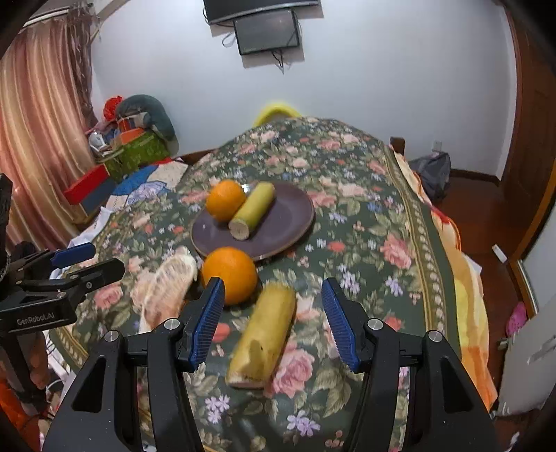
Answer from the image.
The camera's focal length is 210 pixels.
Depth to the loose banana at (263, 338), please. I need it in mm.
~167 mm

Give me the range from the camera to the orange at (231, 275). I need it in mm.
~211 mm

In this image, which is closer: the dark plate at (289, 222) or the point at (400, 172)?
the dark plate at (289, 222)

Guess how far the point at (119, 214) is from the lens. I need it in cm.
~46.9 cm

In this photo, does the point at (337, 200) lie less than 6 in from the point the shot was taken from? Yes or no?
no

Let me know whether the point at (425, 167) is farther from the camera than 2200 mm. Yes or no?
no

